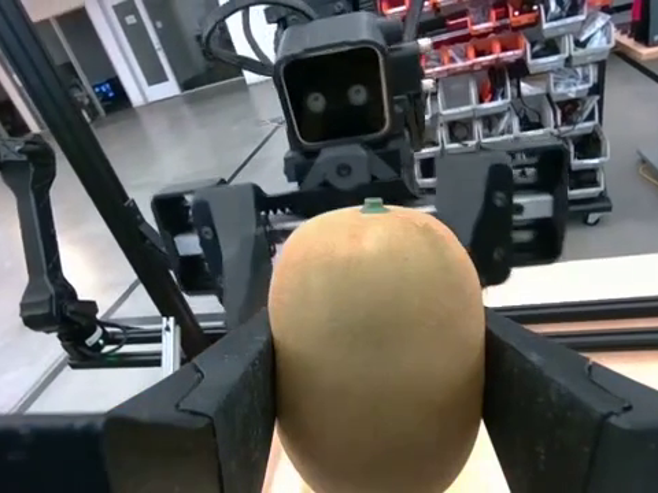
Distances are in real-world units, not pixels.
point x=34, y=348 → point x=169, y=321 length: 238cm
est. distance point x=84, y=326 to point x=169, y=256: 66cm
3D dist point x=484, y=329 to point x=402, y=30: 14cm
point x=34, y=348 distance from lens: 250cm
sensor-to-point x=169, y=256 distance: 22cm
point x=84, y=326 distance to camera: 76cm
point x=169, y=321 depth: 66cm
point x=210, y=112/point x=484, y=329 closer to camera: point x=484, y=329
